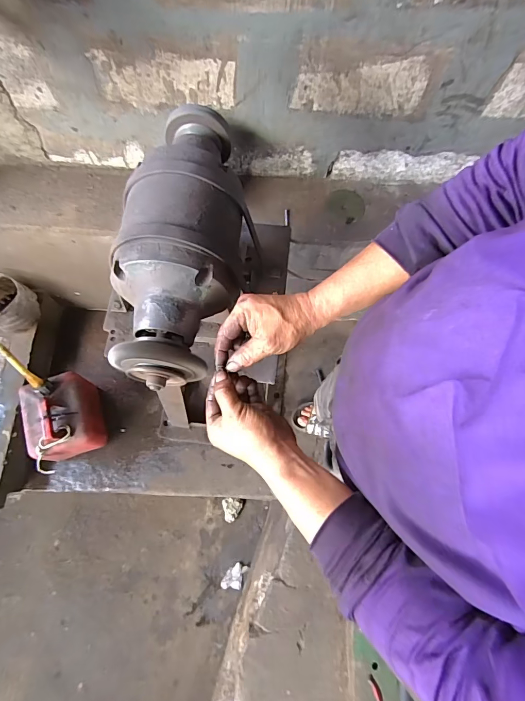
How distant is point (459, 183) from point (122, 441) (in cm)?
124.8

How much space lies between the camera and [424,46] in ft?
2.407

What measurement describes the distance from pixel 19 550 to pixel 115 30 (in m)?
2.229

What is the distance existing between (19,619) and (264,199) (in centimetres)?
224.6

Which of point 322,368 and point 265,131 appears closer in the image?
point 265,131

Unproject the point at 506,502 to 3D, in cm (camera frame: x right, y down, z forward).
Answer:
(12.9, 8.1, 20.2)

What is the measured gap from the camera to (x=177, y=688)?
1.695 metres

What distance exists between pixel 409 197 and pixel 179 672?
2.217 meters

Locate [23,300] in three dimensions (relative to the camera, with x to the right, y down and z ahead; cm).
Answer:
(-78.9, -16.5, 119.2)

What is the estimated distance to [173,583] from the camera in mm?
1837

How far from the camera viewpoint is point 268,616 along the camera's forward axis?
3.778 ft

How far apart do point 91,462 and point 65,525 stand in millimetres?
930

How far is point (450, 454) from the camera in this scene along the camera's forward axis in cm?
26.0

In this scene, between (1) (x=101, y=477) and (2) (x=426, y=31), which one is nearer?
(2) (x=426, y=31)

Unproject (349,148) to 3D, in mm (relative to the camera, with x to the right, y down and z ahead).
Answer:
(213, -501, 946)

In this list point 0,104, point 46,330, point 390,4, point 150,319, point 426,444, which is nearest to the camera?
point 426,444

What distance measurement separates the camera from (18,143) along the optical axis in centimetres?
93.0

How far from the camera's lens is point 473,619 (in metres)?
0.282

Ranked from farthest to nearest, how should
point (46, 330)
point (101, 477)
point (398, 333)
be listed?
point (46, 330) → point (101, 477) → point (398, 333)

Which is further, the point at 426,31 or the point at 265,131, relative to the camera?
the point at 265,131

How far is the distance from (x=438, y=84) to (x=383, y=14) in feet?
0.636

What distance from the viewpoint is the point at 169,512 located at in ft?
6.373

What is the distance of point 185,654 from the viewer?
1.747 meters
